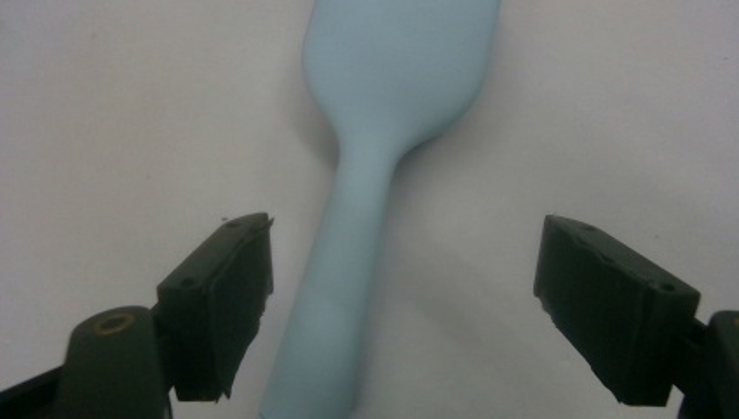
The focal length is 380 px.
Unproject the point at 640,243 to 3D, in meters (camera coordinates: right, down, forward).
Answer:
(0.112, 0.014, 0.155)

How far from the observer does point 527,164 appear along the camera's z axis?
6.60 inches

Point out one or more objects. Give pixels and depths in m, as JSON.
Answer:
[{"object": "hairbrush", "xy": [384, 131], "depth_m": 0.139}]

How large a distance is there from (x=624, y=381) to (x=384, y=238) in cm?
10.3

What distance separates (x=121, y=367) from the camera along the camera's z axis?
51 millimetres

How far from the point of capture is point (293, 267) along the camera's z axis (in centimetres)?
15.9

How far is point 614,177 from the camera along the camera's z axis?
0.538 feet

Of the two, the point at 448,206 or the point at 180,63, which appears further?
the point at 180,63

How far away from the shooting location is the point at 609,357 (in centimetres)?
7.3

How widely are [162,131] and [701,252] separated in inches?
9.49

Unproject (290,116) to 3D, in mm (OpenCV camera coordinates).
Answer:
(-37, -44, 180)

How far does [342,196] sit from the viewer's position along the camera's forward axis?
13.7cm

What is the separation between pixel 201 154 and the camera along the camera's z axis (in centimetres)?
17.6

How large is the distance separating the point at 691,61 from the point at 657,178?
6.4 centimetres

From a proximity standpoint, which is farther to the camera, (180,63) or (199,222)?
(180,63)

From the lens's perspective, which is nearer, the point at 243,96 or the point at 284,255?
the point at 284,255

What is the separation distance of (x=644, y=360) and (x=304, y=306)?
0.310 ft

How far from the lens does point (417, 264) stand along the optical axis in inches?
6.22
